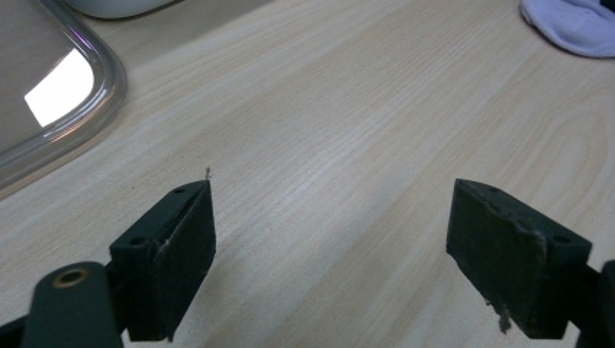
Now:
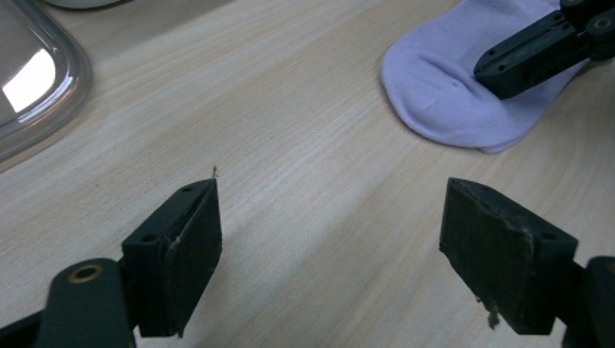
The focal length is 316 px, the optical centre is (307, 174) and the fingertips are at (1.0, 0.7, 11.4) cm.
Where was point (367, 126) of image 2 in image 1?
[394, 129]
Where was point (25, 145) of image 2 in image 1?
[65, 150]
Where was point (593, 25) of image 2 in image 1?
out of view
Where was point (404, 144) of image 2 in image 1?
[431, 147]
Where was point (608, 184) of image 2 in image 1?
out of view
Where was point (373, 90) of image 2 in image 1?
[399, 93]
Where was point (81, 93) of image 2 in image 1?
[116, 100]
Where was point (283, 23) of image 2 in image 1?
[307, 29]
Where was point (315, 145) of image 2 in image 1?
[343, 148]
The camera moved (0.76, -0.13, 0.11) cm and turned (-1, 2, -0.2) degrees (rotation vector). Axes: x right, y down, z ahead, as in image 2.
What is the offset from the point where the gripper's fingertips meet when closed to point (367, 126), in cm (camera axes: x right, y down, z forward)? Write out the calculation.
Same point in image 1: (394, 129)
Lens distortion: small
With the camera's turn undone = (394, 129) rotated by (1, -2, 0.2) degrees = (383, 124)
Parallax in x = 383 − 367 = 16 px
Pixels from centre = 383 − 307 = 76 px
Depth = (focal length × move right − pixels from centre × move ahead) / parallax = (316 × 0.76 − 76 × 0.11) / 16 = (240.16 − 8.36) / 16 = 231.8 / 16 = 14.5 cm
Right of the camera = (x − centre x) × depth / focal length = (367 − 307) × 14.5 / 316 = 2.8 cm
Down from the camera = (y − centre y) × depth / focal length = (126 − 174) × 14.5 / 316 = -2.2 cm
Offset = (right, down, depth) − fingertips = (2.8, -2.2, 14.5) − (1.0, 0.7, 11.4) = (1.8, -2.9, 3.1) cm
Between the fingers? no
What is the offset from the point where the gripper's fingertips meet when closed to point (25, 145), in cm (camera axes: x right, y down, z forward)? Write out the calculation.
Same point in image 1: (65, 150)
Lens distortion: small
With the camera's turn undone = (65, 150) rotated by (1, -2, 0.2) degrees = (47, 143)
Parallax in x = 47 − 25 = 22 px
Pixels from centre = 47 − 307 = -260 px
Depth = (focal length × move right − pixels from centre × move ahead) / parallax = (316 × 0.76 − (-260) × 0.11) / 22 = (240.16 − (-28.6)) / 22 = 268.76 / 22 = 12.2 cm
Right of the camera = (x − centre x) × depth / focal length = (25 − 307) × 12.2 / 316 = -10.9 cm
Down from the camera = (y − centre y) × depth / focal length = (145 − 174) × 12.2 / 316 = -1.1 cm
Offset = (right, down, depth) − fingertips = (-10.9, -1.1, 12.2) − (1.0, 0.7, 11.4) = (-11.9, -1.8, 0.8) cm
Between the fingers? no
